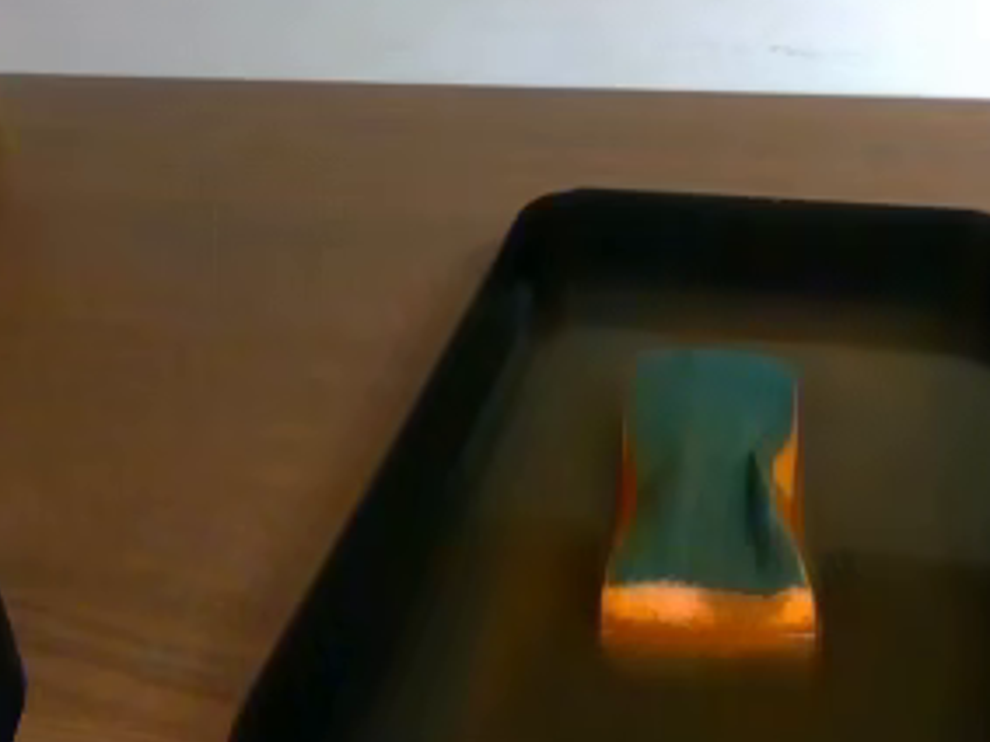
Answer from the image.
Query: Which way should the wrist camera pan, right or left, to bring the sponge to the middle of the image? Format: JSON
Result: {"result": "right"}
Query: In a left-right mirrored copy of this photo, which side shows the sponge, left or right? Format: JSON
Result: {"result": "left"}
